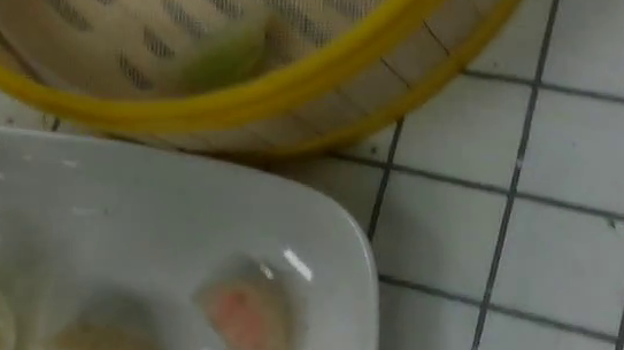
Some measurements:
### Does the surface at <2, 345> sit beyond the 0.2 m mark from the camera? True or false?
True.

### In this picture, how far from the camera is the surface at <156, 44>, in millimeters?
395 mm.

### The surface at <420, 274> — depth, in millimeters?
376 mm.

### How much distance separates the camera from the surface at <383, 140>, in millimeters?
391 mm.

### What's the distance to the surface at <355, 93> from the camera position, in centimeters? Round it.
35 cm.

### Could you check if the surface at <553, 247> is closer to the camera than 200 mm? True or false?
False.

